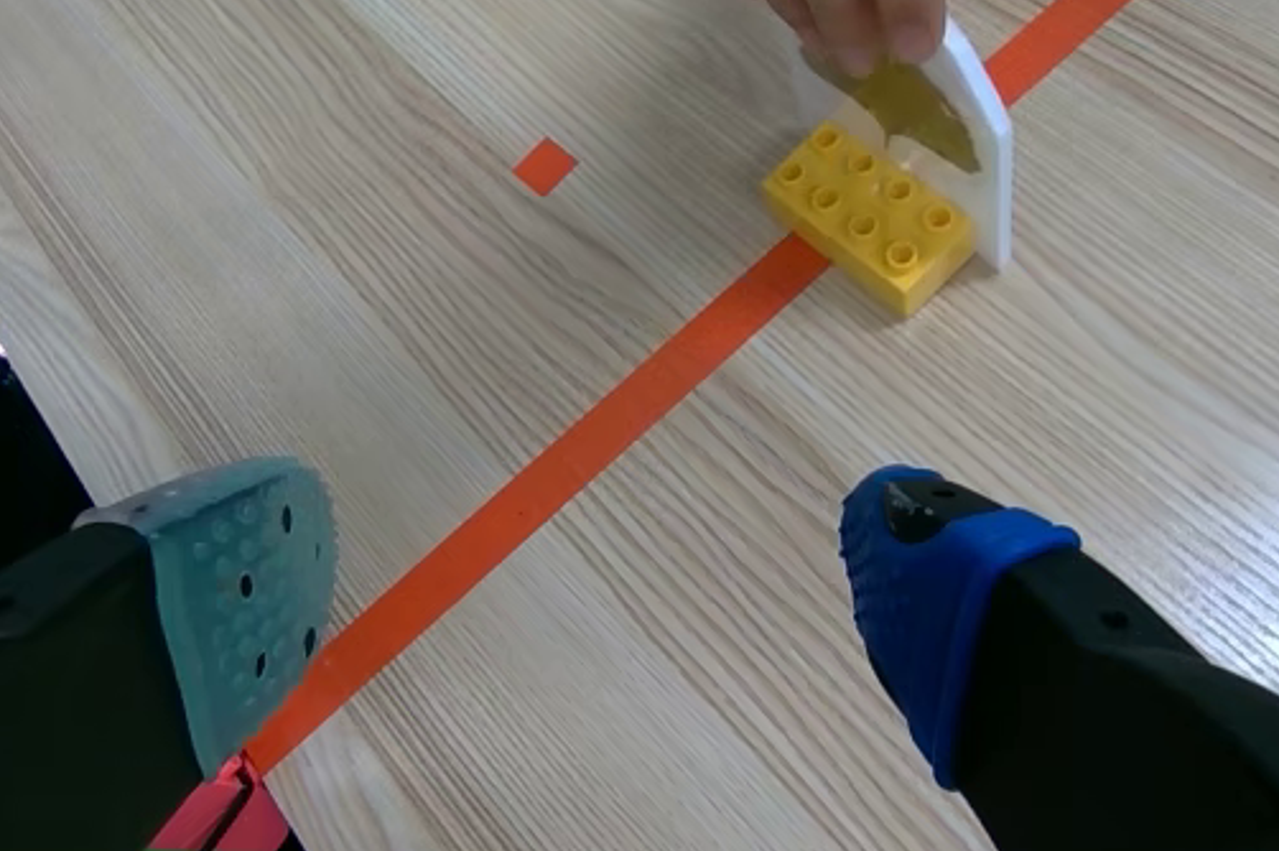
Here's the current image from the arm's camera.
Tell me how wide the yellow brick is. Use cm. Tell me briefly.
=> Side to side, the width of the yellow brick is about 3.6 cm.
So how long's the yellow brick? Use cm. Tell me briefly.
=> The length of the yellow brick is about 6.6 cm.
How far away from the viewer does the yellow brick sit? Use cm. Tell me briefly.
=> Seen from the camera, the yellow brick lies at a depth of 30.8 cm.
